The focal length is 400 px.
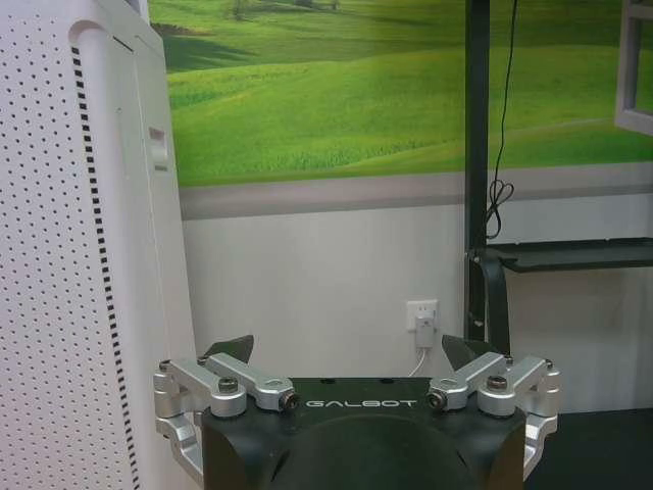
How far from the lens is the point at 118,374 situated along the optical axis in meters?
0.594

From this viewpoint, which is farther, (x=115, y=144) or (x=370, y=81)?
(x=370, y=81)

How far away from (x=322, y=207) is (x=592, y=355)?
88.2cm

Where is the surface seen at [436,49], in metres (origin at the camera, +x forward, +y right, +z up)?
(0.988, 0.268, 0.501)

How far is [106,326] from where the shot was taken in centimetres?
57.8

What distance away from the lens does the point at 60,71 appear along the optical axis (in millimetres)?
517

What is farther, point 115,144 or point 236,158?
point 236,158

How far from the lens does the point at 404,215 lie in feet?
3.470

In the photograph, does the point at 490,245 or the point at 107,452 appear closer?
the point at 107,452

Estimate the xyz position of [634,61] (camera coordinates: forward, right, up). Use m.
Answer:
(1.008, 0.775, 0.482)

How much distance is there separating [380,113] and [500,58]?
329 mm

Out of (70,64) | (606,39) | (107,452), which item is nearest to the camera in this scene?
(70,64)

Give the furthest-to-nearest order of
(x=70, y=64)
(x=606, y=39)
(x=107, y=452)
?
1. (x=606, y=39)
2. (x=107, y=452)
3. (x=70, y=64)

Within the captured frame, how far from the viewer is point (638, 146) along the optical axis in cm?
104.4

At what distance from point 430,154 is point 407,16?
336mm

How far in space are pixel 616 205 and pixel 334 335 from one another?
84.0 centimetres

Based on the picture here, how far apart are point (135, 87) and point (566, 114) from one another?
1005 mm

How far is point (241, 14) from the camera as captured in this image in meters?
0.961

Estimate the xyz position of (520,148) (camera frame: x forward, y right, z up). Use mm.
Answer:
(1036, 501, 268)

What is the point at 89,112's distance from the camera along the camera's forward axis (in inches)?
21.10

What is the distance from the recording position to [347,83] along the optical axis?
0.995 metres

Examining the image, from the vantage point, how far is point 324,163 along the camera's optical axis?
3.373ft

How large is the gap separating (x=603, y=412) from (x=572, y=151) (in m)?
0.739
